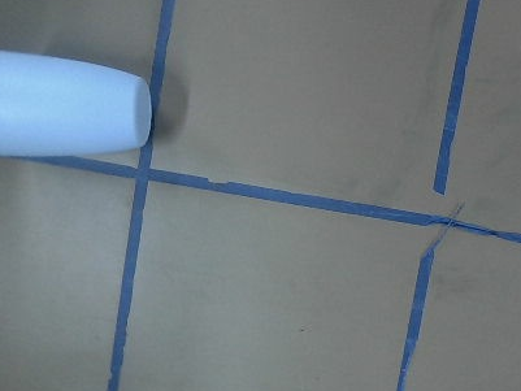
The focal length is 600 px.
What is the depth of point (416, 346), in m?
0.508
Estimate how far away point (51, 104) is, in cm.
43.3
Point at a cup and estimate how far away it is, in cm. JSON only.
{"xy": [44, 105], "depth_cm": 43.2}
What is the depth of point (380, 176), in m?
0.495
